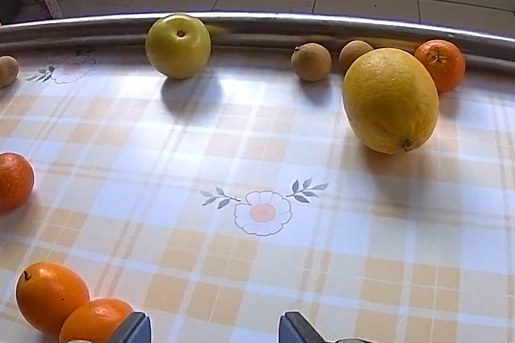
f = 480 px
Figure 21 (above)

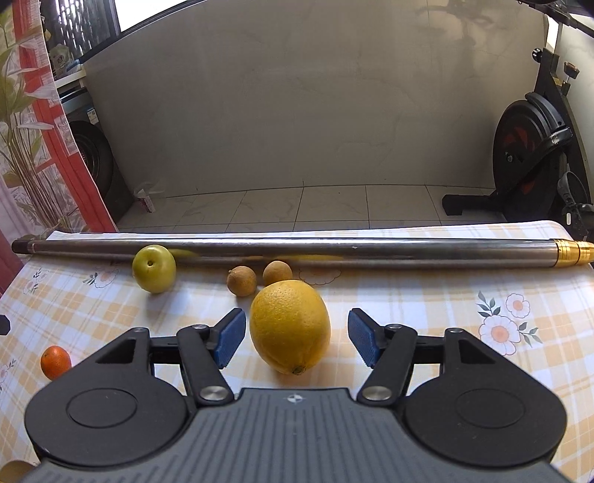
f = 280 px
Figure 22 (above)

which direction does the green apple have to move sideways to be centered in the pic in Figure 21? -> Right.
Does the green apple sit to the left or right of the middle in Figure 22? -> Left.
